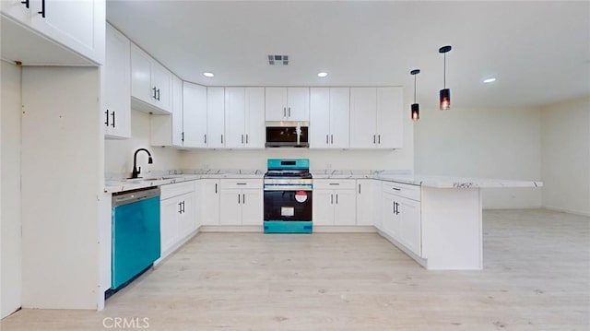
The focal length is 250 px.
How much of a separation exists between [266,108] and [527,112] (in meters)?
6.22

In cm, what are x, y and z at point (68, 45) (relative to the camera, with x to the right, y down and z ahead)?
(-139, -74, 152)

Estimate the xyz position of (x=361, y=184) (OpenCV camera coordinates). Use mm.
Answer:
(1049, 304, 3877)

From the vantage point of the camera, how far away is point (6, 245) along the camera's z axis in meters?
1.67

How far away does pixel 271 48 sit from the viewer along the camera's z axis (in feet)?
9.07

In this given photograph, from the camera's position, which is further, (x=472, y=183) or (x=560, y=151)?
(x=560, y=151)

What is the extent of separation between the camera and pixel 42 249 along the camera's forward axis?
5.74 feet

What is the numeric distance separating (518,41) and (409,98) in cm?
181

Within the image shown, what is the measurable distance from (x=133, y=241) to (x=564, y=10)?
4175mm

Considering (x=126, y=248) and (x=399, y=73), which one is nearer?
(x=126, y=248)

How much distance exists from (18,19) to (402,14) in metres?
2.54

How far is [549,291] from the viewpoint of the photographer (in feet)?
6.74

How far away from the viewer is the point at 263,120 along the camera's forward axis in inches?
164

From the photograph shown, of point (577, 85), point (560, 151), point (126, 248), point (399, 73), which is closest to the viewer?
point (126, 248)

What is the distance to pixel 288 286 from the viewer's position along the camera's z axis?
7.09ft

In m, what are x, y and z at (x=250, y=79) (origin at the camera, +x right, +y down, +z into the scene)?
(-0.69, -1.32, 3.79)

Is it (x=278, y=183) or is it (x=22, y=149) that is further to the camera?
(x=278, y=183)

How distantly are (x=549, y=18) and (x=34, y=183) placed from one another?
4.40 metres

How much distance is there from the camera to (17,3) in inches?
48.5

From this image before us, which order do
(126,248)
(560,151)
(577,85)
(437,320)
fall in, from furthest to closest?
(560,151) → (577,85) → (126,248) → (437,320)

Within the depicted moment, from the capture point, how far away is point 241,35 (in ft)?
8.16

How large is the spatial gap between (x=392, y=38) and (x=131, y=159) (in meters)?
3.33

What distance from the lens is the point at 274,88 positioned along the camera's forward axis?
416 centimetres
